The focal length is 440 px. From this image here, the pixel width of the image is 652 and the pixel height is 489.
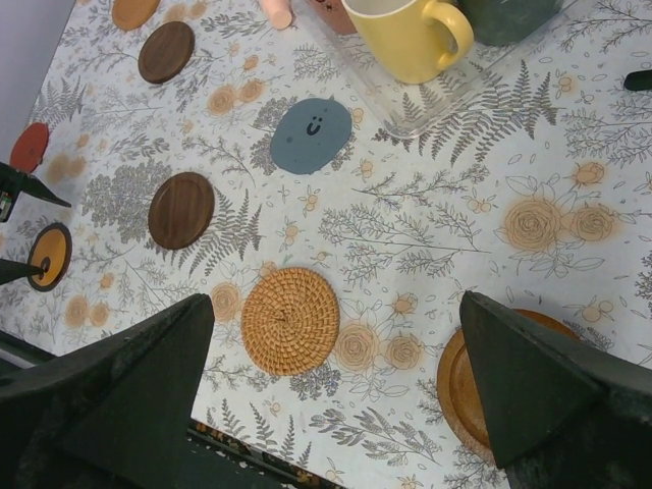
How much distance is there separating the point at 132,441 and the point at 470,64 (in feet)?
1.31

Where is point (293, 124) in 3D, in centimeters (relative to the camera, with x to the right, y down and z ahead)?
(-3.3, -12.4, 46.0)

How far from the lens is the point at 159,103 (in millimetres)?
563

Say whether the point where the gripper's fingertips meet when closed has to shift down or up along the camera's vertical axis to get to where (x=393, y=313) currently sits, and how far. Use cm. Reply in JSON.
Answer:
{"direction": "down", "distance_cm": 3.7}

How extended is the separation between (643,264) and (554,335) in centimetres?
25.9

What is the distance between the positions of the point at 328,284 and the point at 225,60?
31.6 centimetres

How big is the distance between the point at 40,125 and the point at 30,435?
74.5 centimetres

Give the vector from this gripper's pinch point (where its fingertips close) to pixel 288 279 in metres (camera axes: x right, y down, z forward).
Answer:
(-0.038, 0.013, 0.261)

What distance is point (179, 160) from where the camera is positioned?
52.0 centimetres

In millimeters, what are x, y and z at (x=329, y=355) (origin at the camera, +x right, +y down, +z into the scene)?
(3, 95, 378)

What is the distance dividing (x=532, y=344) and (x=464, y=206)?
0.28 m

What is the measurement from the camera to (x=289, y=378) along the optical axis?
0.39m

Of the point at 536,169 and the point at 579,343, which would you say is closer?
the point at 579,343

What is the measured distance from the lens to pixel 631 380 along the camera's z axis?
2.82 inches

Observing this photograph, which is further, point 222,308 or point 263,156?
point 263,156

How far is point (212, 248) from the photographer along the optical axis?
0.47 metres

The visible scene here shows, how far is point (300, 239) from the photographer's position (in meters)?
0.42

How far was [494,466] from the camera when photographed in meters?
0.30

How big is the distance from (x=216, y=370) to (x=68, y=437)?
367 millimetres

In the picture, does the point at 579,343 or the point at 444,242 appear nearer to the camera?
the point at 579,343

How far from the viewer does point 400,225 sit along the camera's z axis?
0.38m

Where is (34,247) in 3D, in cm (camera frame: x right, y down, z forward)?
(-39.0, 0.3, 59.5)

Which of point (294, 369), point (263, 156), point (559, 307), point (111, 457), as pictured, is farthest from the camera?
point (263, 156)

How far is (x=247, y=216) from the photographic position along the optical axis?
456 mm

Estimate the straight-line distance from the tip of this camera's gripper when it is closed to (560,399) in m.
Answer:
0.08

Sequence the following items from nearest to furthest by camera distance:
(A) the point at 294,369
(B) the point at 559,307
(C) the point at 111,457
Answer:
(C) the point at 111,457
(B) the point at 559,307
(A) the point at 294,369

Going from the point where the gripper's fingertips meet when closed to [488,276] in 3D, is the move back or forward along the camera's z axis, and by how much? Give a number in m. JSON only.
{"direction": "forward", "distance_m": 0.191}
